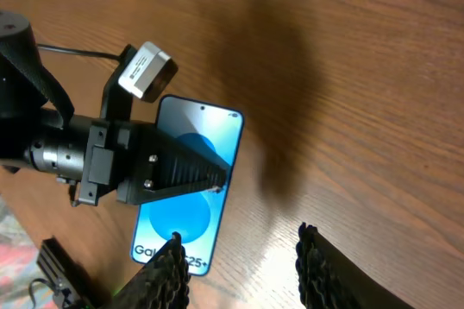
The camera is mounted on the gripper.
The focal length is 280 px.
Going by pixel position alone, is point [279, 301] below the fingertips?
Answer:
yep
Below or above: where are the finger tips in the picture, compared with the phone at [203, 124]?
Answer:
below
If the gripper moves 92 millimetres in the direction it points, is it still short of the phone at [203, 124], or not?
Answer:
yep
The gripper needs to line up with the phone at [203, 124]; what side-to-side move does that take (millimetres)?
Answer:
26 millimetres to the left
